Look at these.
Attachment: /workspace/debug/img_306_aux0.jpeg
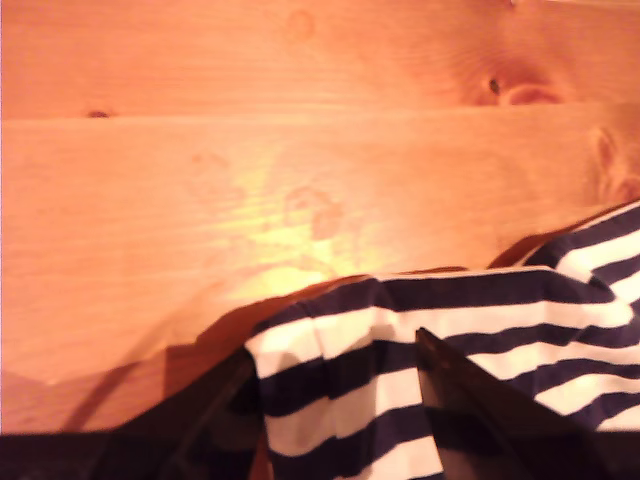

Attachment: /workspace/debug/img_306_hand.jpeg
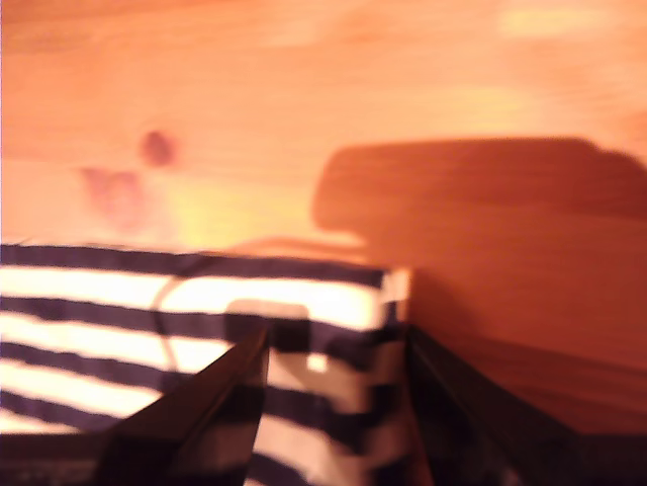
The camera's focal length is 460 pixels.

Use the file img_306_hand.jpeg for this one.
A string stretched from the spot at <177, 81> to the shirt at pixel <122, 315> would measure 0.088 m.
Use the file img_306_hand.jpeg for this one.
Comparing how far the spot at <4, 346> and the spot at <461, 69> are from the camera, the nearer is the spot at <461, 69>.
